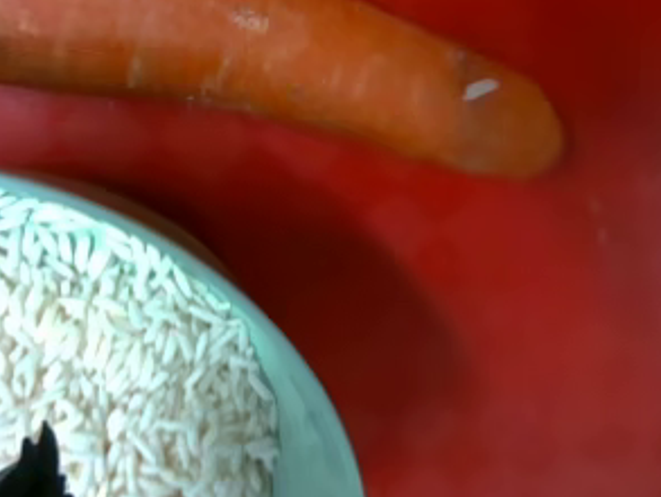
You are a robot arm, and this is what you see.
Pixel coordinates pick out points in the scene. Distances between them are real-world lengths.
- Distance (point (251, 269), point (393, 28)): 55 millimeters
- sensor-to-point (393, 28) distance: 116 millimeters
- range point (429, 172) to point (556, 267): 35 millimeters
- point (429, 172) camera depth: 142 millimeters
- point (251, 269) depth from viewpoint: 145 millimeters
- point (479, 236) observed depth: 147 millimeters
- point (556, 267) depth from viewpoint: 151 millimeters
- point (551, 312) range from camera: 154 millimeters
